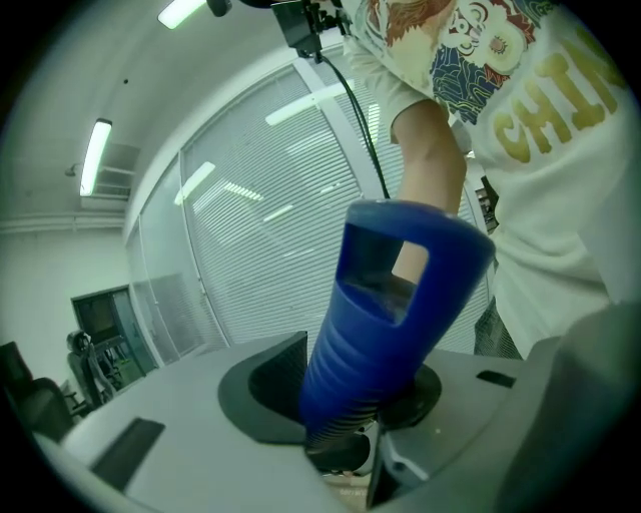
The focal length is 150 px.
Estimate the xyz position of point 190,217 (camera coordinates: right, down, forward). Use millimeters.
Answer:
(-1037, -310, 923)

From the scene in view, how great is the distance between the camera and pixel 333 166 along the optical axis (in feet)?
2.248

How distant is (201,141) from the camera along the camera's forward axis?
0.844 metres

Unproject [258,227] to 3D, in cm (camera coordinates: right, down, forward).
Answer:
(-37.4, -17.0, 80.6)

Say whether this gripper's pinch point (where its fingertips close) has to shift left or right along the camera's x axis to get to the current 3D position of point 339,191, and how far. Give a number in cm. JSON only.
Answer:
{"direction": "right", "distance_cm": 5.9}

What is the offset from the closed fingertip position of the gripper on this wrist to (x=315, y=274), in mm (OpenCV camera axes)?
(-55, 29, 658)

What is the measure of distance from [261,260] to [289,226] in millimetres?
254

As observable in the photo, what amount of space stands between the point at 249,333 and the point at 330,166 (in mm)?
1136

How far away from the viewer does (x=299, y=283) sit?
79.1cm

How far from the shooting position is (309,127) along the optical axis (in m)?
0.676

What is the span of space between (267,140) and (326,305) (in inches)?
39.55

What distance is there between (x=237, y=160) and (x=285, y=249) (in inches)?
26.52

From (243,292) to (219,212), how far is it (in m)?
0.542

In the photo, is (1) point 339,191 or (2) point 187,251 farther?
(2) point 187,251

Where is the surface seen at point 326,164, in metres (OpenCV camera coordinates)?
(0.004, -0.469, 0.691)

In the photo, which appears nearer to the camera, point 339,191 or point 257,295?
point 339,191

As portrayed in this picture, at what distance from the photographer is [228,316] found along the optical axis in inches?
37.00

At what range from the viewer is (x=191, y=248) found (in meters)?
0.939

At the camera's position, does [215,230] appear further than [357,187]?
Yes

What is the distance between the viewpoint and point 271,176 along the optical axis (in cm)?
75.5

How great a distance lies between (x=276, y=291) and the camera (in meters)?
0.827

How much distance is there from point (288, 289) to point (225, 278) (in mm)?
473

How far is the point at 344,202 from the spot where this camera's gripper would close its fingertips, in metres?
0.674

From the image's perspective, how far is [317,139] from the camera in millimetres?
679

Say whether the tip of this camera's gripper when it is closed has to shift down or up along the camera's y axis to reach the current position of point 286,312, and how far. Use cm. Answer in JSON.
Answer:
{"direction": "down", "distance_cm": 25.9}
